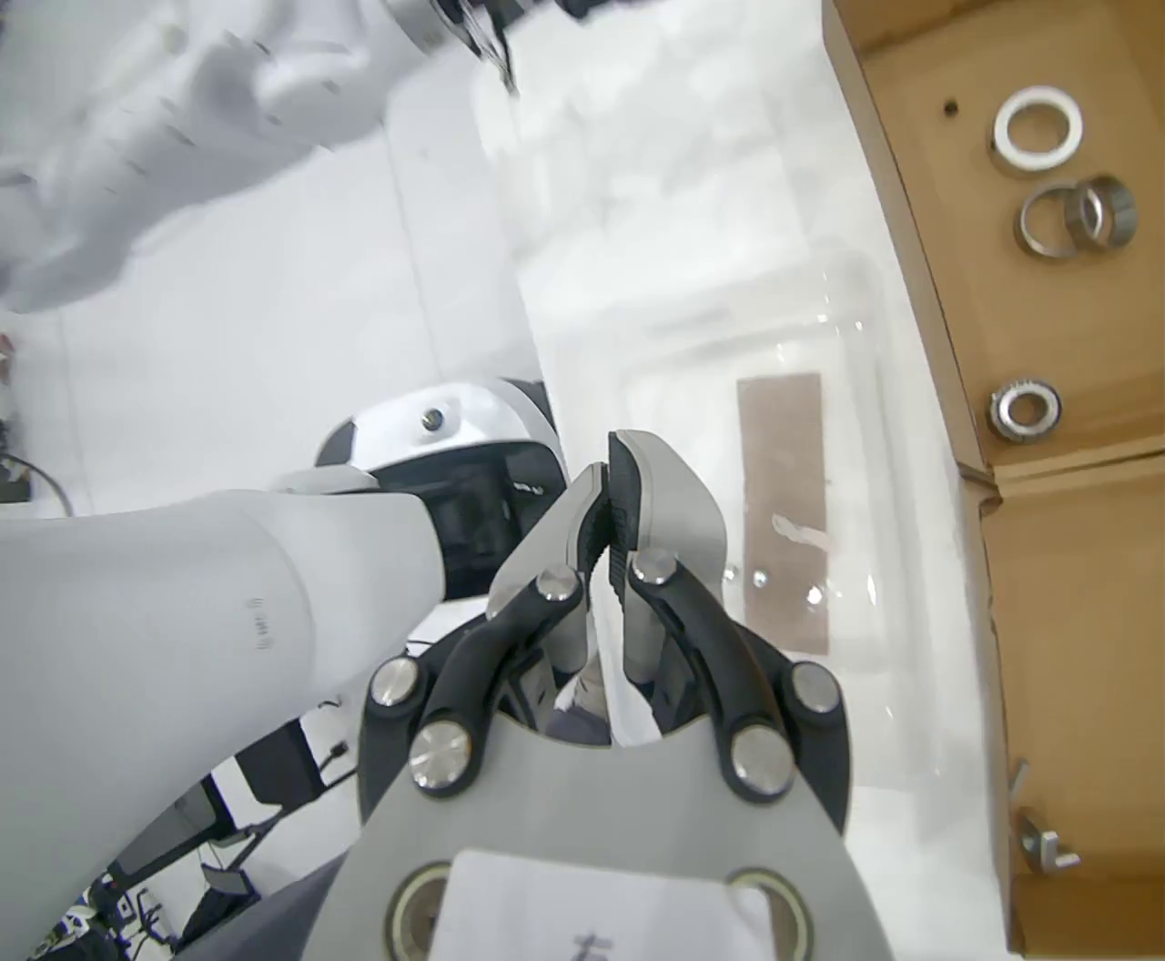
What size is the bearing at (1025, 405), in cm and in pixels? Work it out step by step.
Actual size: about 4.1 cm
Edges: (1025, 379), (1025, 443)
Size in pixels = 443 - 379 = 64 px
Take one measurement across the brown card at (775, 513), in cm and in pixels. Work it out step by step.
Actual size: about 6.4 cm
Edges: (743, 514), (827, 512)
Size in pixels = sqrt((827 - 743)^2 + (514 - 512)^2) = 84 px
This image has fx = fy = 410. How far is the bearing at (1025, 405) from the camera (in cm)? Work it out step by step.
Distance from the camera = focal length * actual size / size in pixels = 410 * 4.1 / 64 = 26.3 cm
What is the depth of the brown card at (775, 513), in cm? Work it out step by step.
Distance from the camera = focal length * actual size / size in pixels = 410 * 6.4 / 84 = 31.2 cm
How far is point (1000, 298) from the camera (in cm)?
26.8
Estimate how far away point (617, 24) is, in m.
0.34
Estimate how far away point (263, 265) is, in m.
1.40
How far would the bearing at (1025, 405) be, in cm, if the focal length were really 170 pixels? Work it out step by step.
Distance from the camera = focal length * actual size / size in pixels = 170 * 4.1 / 64 = 10.9 cm
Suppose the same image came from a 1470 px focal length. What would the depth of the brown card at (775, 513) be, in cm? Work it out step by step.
Distance from the camera = focal length * actual size / size in pixels = 1470 * 6.4 / 84 = 112.0 cm
